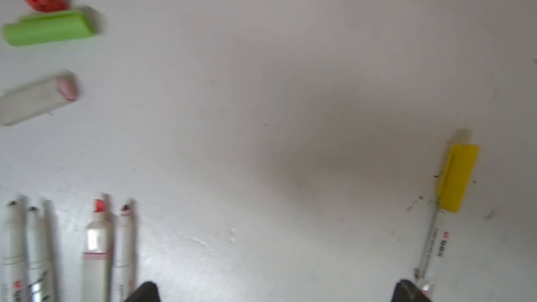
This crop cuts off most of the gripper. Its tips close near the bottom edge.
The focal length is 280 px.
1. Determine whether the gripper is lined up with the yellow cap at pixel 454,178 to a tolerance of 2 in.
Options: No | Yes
No
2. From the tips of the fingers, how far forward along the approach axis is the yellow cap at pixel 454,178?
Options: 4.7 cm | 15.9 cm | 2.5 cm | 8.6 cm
8.6 cm
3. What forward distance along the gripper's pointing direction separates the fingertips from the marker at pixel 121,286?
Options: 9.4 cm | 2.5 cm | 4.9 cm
4.9 cm
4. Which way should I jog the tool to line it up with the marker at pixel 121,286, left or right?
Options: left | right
left
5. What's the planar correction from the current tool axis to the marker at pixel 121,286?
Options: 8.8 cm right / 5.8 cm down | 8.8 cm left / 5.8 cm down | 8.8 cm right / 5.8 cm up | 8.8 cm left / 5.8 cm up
8.8 cm left / 5.8 cm down
